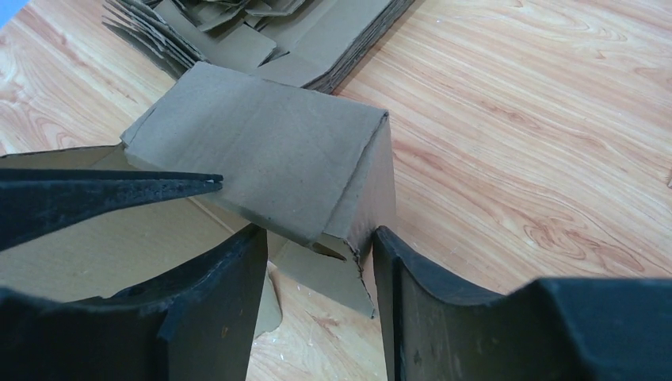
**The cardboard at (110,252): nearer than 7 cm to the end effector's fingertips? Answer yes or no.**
no

